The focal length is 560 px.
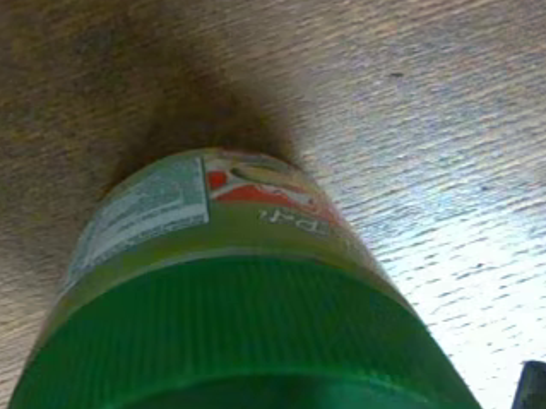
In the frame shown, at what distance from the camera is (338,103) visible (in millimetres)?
129

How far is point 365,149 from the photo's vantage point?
0.439 ft

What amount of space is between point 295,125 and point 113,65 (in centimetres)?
4.3

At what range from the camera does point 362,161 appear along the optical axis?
135mm

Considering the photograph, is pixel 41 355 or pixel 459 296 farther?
pixel 459 296

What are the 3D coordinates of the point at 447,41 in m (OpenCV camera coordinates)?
(0.039, -0.037, 0.128)

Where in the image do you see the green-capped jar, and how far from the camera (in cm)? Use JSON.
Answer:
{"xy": [233, 293], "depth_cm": 6.6}

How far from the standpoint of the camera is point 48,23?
113 millimetres

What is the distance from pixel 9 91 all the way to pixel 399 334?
0.096m

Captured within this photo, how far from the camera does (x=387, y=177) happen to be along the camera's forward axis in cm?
13.7

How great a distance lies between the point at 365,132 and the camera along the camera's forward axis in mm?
132

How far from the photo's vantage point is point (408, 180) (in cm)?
13.8

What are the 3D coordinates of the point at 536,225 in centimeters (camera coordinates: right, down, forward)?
(6.7, 0.5, 14.8)

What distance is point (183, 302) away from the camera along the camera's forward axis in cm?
6.6

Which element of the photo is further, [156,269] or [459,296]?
[459,296]

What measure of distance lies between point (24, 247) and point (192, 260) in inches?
2.93

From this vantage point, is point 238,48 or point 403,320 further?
point 238,48

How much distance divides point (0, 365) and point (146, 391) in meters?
0.106
